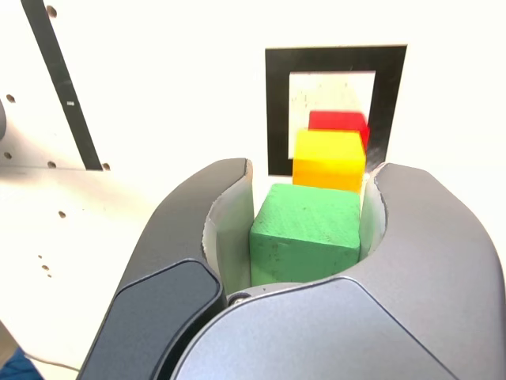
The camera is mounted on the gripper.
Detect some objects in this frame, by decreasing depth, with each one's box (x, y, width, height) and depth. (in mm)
1. red cube: [308, 111, 61, 39], 231 mm
2. yellow cube: [293, 130, 73, 64], 178 mm

